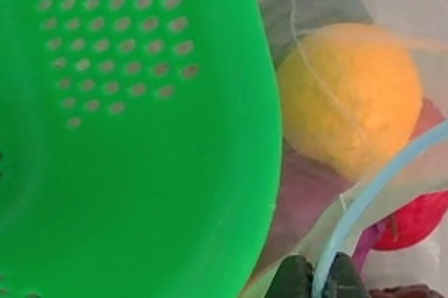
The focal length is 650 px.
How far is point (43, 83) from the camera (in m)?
0.23
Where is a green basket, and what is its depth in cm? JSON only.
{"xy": [32, 124], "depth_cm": 23.2}
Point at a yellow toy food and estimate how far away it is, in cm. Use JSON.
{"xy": [351, 88], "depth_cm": 24.2}
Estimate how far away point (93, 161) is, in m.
0.22
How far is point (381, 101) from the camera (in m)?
0.24
